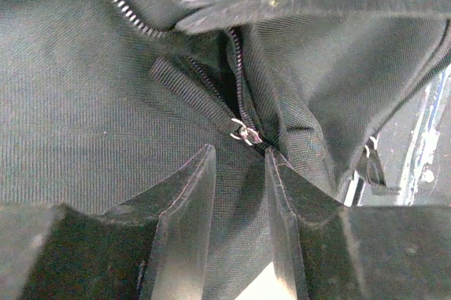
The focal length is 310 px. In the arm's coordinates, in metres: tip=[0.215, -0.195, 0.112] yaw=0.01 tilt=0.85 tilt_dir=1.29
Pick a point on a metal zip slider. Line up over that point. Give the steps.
Metal zip slider: pixel (248, 133)
Spot straight below the gripper: (236, 151)
Error right in the image ≈ 0.004 m
Error up in the image ≈ 0.009 m
Image right, in the arm's axes = (cos(yaw), sin(yaw)) = (cos(0.01), sin(0.01)) = (1.000, 0.010)
Image up, in the arm's axes = (-sin(yaw), cos(yaw)) = (-0.010, 1.000)
Move = error right × image right + error up × image up = 0.004 × (1.000, 0.010) + 0.009 × (-0.010, 1.000) = (0.004, 0.009) m
Goal = tip + move = (0.215, -0.195) + (0.004, 0.009) = (0.219, -0.186) m
Distance to move = √(0.004² + 0.009²) = 0.010 m
Lined up before moving (within 0.02 m)? 0.010 < 0.02, so yes
